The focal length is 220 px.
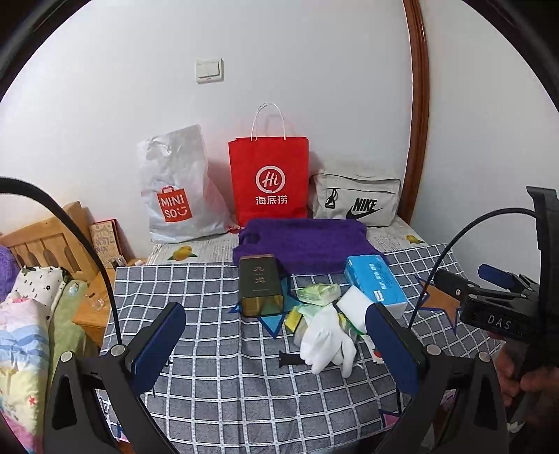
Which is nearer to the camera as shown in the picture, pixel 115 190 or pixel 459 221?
pixel 459 221

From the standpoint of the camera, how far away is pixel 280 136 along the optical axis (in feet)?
2.187

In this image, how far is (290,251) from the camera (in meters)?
0.568

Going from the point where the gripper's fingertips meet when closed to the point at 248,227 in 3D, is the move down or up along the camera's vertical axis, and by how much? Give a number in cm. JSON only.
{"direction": "up", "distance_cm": 7.8}

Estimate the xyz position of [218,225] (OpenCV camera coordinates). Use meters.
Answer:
(-0.170, -0.053, 0.620)

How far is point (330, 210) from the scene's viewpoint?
2.146ft

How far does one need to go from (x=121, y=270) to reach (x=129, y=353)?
525 millimetres

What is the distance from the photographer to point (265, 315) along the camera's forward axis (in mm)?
407

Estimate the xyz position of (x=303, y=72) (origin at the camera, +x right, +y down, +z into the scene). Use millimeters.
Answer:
(93, -568, 545)

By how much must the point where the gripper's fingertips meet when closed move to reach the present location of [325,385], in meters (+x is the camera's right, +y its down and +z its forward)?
(0.080, 0.192, 0.152)

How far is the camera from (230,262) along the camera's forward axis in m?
0.517

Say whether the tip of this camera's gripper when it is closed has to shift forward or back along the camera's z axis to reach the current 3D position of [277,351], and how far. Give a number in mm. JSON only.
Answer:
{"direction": "forward", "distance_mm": 206}

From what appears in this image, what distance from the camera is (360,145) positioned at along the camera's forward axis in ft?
2.337

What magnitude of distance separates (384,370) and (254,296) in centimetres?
27.1

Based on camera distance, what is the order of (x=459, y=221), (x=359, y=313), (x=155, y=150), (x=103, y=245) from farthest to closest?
(x=103, y=245), (x=459, y=221), (x=155, y=150), (x=359, y=313)

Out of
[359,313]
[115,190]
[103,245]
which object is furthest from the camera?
[103,245]

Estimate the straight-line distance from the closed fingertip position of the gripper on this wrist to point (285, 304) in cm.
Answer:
31.4

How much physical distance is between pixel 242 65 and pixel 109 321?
0.822 meters

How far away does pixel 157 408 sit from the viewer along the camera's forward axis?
22.6cm

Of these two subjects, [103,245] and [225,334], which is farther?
[103,245]

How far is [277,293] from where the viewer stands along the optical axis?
377 mm

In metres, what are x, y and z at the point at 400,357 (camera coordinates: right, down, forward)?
(0.051, 0.047, 0.069)

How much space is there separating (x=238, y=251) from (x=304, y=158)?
0.321 m

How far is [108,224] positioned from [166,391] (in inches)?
29.85

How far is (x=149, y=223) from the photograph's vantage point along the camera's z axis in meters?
0.564

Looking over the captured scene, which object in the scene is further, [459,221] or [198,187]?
[459,221]

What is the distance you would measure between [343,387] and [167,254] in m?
0.548
